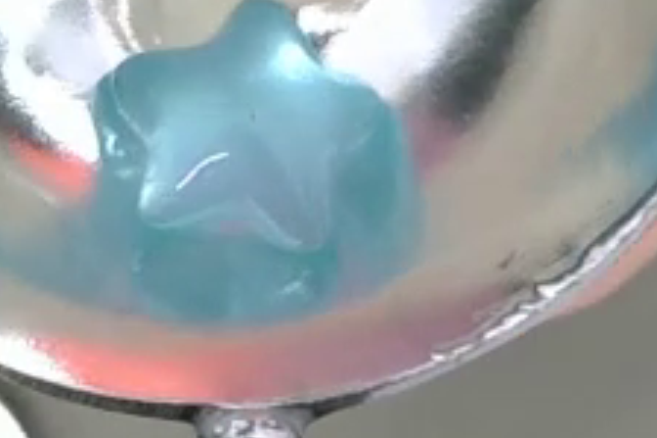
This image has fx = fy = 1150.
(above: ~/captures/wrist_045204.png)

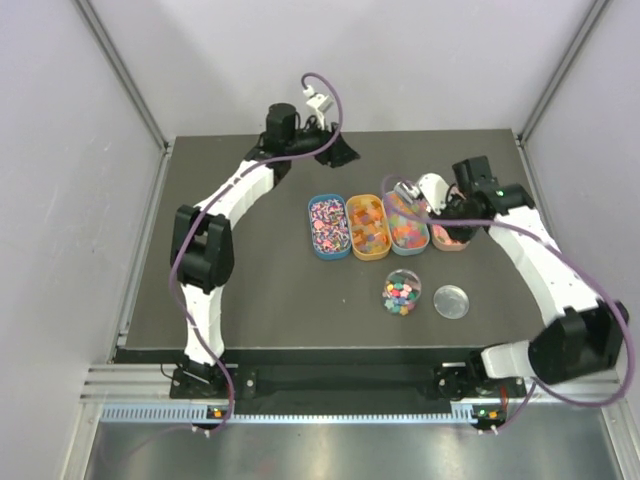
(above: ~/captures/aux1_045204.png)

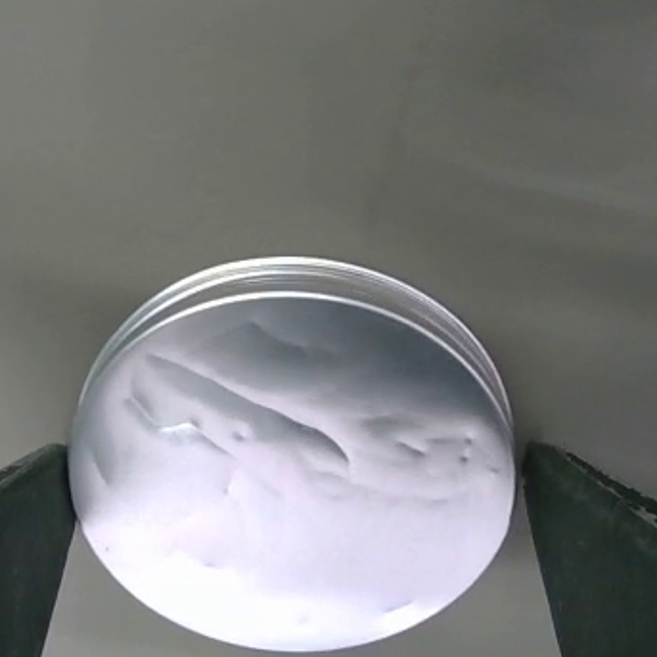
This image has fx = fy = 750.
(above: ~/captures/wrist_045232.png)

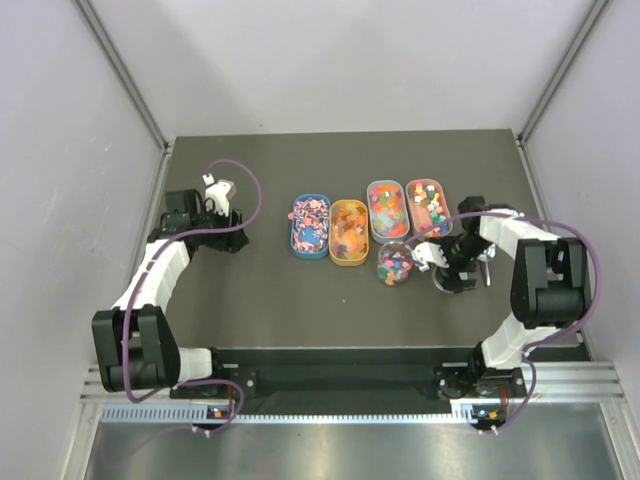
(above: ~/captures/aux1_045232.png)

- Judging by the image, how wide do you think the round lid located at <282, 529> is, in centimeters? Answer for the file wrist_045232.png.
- Around 8 centimetres, I'd say.
